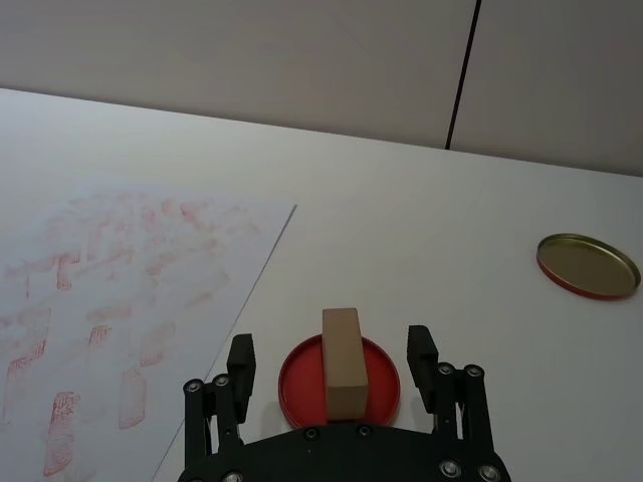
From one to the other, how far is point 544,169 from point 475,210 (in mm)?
119

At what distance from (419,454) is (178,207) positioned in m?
0.286

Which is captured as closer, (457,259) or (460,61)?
(457,259)

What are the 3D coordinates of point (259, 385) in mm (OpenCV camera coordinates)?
(-35, 78, 214)

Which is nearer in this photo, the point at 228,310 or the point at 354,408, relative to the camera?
the point at 354,408

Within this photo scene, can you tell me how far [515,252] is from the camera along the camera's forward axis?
303 millimetres

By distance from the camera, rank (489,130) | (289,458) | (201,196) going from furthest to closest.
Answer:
(489,130)
(201,196)
(289,458)

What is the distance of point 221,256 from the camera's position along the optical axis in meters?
0.289

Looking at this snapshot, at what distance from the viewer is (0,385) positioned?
0.689 ft

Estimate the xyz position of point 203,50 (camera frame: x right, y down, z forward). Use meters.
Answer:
(-0.146, -0.231, 0.475)

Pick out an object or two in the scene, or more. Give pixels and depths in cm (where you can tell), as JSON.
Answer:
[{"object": "gold lid", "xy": [589, 266], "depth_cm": 29.0}, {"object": "worktop", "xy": [402, 231], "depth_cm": 31.9}, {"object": "stamp", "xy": [342, 364]}]

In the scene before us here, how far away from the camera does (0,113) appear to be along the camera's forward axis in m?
0.482

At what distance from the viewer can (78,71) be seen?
1.737ft

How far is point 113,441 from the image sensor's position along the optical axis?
18.9 centimetres

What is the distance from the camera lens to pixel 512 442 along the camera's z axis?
19.8 cm

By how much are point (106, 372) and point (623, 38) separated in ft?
1.624

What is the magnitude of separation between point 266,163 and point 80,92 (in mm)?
346

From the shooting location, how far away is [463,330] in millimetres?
248
